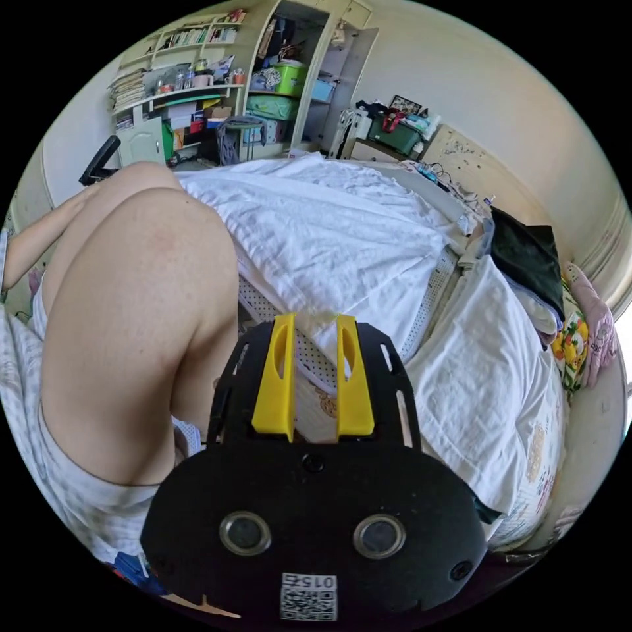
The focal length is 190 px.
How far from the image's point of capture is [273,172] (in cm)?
51.9

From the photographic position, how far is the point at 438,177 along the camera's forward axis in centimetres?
166.2
